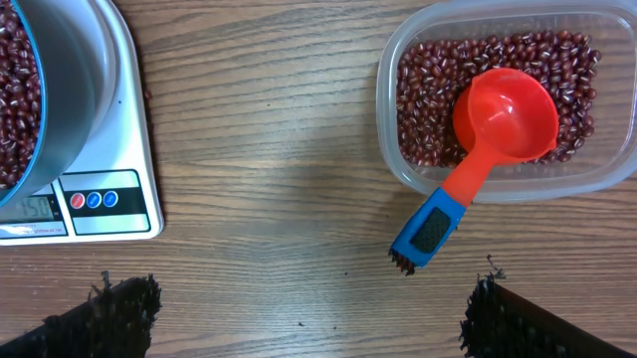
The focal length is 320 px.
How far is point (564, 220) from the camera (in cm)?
27.1
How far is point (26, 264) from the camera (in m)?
0.296
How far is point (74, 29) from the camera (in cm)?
21.3
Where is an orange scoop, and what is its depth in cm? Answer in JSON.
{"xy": [505, 112], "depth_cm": 22.2}
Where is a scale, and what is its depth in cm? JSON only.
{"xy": [96, 205], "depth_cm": 26.5}
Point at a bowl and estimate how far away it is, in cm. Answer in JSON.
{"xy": [472, 19], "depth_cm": 18.5}
